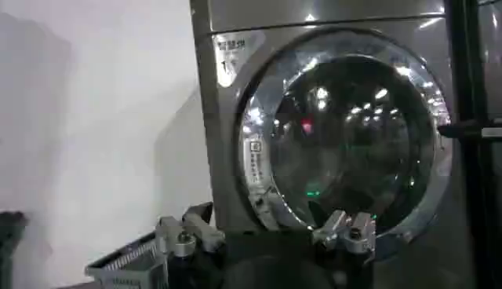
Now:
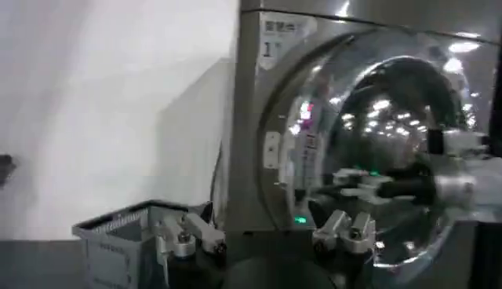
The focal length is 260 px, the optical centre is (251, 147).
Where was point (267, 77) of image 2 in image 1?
[229, 92]
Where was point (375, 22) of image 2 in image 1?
[319, 22]
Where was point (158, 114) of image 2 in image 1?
[152, 145]
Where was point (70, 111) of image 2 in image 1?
[70, 159]
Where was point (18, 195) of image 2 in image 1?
[34, 248]
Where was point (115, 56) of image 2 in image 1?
[103, 99]
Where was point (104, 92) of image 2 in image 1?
[98, 135]
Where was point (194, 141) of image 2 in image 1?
[191, 165]
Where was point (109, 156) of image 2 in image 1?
[113, 194]
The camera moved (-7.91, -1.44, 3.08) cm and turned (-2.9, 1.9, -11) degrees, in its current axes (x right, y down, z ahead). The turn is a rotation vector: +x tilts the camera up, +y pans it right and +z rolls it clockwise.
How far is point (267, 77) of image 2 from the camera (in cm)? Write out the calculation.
Same point in image 1: (229, 92)
Lens distortion: small
With the camera's turn undone = (229, 92) rotated by (2.9, -1.9, 11) degrees = (232, 74)
Shift in x = 232 - 267 = -35 px
Pixels from centre = 232 - 251 = -19 px
Depth = (focal length × move right - pixels from centre × move ahead) / shift = (260 × (-7.91) - (-19) × 3.08) / (-35) = (-2056.6 - (-58.52)) / (-35) = -1998.08 / (-35) = 57.1 cm
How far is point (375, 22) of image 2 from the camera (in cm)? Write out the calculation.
Same point in image 1: (319, 22)
Lens distortion: small
With the camera's turn undone = (319, 22) rotated by (2.9, -1.9, 11) degrees = (336, 22)
Shift in x = 336 - 375 = -39 px
Pixels from centre = 336 - 251 = 85 px
Depth = (focal length × move right - pixels from centre × move ahead) / shift = (260 × (-7.91) - 85 × 3.08) / (-39) = (-2056.6 - 261.8) / (-39) = -2318.4 / (-39) = 59.4 cm
